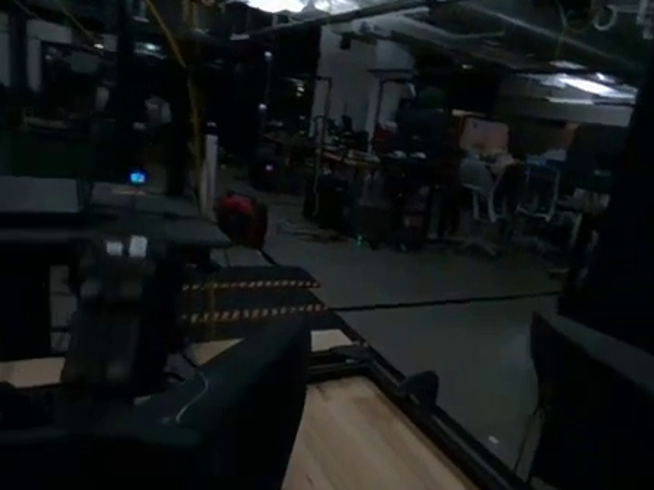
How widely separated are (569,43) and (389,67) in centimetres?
198.3

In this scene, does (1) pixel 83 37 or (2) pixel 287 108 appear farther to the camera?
(2) pixel 287 108

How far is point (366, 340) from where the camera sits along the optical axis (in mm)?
2906

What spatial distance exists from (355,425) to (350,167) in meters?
4.692

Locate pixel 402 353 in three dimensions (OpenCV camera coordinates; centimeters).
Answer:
(44.9, 63.9, 279.3)

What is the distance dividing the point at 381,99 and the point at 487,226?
1.930m

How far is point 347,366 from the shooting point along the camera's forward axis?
0.861m

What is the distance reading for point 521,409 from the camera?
2.348 meters

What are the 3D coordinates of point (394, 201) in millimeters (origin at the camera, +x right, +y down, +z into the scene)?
(748, -471, 5170)

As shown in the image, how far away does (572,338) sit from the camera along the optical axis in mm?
85

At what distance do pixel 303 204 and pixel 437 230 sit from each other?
1.572m

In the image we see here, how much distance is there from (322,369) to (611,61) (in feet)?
18.611

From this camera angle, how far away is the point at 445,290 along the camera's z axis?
397.5 centimetres

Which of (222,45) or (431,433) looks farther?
(222,45)

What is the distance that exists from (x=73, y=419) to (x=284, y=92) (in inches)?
220.06

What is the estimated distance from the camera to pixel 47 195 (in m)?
1.092

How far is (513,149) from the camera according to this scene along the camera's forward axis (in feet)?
18.152

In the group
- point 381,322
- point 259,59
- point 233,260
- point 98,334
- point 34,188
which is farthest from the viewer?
point 259,59

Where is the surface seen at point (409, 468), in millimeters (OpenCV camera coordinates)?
(113, 303, 638)

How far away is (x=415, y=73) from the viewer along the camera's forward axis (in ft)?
18.048

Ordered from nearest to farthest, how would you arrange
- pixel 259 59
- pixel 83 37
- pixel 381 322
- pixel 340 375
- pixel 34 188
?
pixel 340 375
pixel 34 188
pixel 381 322
pixel 83 37
pixel 259 59

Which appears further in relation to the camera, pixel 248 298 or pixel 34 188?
pixel 248 298

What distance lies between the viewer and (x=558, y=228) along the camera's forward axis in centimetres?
505.2
